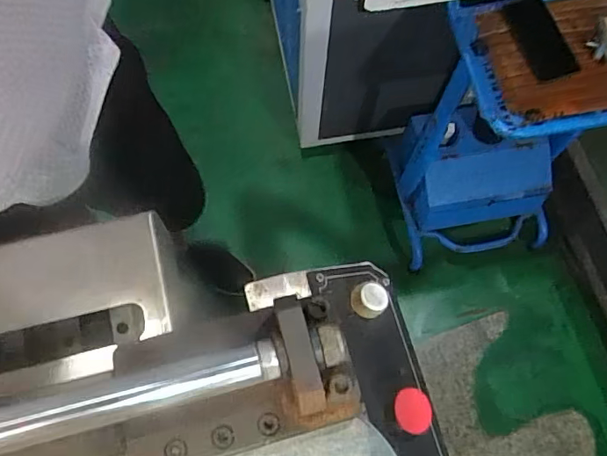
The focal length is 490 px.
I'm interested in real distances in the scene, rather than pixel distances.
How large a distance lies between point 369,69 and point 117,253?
836 millimetres

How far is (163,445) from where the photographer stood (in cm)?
30.3

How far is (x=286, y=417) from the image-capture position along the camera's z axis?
1.012ft

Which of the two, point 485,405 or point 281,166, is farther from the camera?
point 281,166

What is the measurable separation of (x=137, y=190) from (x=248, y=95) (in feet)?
2.920

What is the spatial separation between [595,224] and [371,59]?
626 millimetres

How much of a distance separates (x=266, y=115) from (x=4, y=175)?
3.653 ft

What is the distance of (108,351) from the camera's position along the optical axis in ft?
1.174

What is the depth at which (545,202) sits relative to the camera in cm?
122.5

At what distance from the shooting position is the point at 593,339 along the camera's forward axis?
117.9 centimetres

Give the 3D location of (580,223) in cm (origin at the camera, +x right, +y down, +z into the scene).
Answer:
(64.4, -0.8, 115.6)

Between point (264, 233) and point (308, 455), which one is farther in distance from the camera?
point (264, 233)

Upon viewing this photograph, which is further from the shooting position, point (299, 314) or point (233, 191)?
point (233, 191)

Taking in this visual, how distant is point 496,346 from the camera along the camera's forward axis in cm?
124.9

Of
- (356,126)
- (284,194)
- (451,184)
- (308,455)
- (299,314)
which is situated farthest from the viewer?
(284,194)

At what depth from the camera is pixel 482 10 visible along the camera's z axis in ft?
2.744

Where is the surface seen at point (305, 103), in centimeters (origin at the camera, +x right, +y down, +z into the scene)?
(0.4, -28.4, 116.5)

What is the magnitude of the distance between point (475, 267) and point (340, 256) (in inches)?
14.02

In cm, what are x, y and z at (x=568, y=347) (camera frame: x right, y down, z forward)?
(66.8, 30.2, 122.6)

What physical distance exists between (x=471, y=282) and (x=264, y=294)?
922mm

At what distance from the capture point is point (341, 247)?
1366 millimetres

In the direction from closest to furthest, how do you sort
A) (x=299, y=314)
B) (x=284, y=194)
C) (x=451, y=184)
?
1. (x=299, y=314)
2. (x=451, y=184)
3. (x=284, y=194)

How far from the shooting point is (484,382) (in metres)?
1.239
